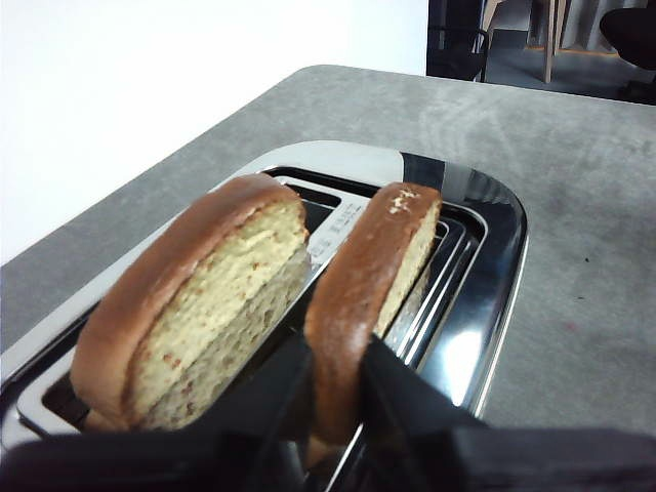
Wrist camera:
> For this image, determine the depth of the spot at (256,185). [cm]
Roughly 18 cm.
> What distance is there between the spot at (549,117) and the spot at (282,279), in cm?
Roughly 60 cm.
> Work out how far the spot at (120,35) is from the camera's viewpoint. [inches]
Roughly 21 in.
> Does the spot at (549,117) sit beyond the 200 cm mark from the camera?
No.
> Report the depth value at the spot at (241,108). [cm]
Roughly 75 cm.
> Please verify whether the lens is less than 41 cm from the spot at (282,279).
Yes.
